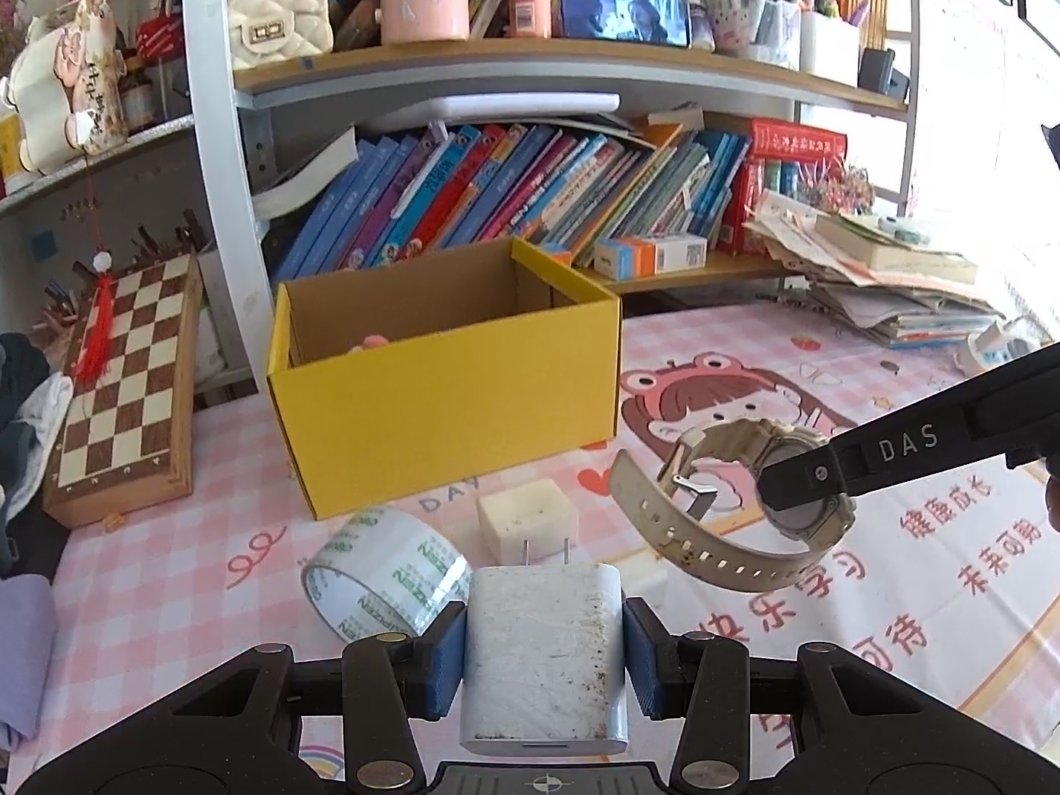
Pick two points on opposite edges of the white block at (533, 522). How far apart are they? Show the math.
Real size ≈ 5.8 cm
Edges: (484, 538), (576, 509)
Size in pixels = √((576 - 484)² + (538 - 509)²) = 96 px
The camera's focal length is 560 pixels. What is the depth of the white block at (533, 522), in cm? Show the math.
Depth = focal length · real size / size in pixels = 560 · 5.8 / 96 = 33.8 cm
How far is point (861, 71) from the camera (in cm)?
55.0
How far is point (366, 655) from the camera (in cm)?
9.1
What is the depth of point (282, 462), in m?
0.430
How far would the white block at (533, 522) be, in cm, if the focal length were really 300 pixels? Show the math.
Depth = focal length · real size / size in pixels = 300 · 5.8 / 96 = 18.1 cm
